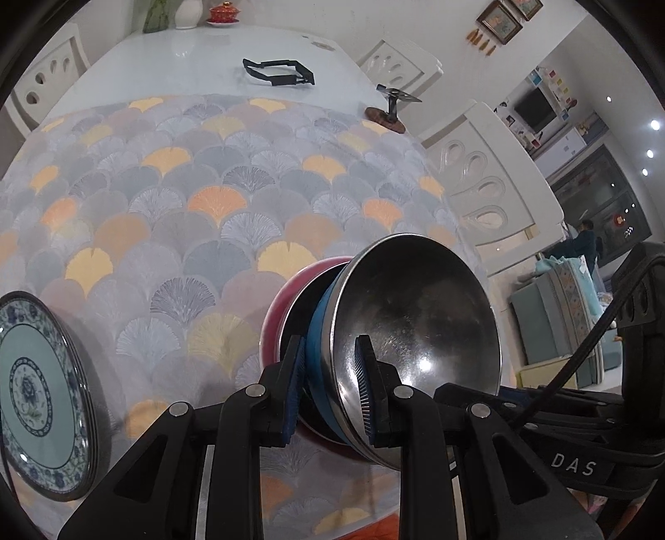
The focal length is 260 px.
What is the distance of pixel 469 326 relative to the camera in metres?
0.150

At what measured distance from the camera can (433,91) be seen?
3.187 ft

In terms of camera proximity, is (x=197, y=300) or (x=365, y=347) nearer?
(x=365, y=347)

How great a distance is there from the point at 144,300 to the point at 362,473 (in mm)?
236

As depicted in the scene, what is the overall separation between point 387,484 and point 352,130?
1.542 feet

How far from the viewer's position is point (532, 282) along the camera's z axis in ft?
4.685

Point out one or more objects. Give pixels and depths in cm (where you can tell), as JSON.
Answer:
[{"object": "wooden disc", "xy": [382, 119], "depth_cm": 42.7}, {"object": "blue-patterned plate", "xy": [37, 398]}, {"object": "blue steel bowl", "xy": [420, 324], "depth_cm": 16.7}, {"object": "red steel bowl", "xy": [276, 315], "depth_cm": 14.4}]

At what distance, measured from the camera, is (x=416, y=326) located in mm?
167

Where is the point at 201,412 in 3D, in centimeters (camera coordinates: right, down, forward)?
(-4.3, 4.5, 7.0)

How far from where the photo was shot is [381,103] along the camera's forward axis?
1.632ft

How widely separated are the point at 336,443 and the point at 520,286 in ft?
7.497

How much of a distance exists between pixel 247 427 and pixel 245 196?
0.745 ft

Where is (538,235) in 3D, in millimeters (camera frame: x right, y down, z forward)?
(365, -74, 332)

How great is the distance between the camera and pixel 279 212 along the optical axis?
0.249 meters

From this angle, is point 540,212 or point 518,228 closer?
point 540,212

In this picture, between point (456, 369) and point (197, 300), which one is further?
point (197, 300)

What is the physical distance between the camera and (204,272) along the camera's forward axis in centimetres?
19.6

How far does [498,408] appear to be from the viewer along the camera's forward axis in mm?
95
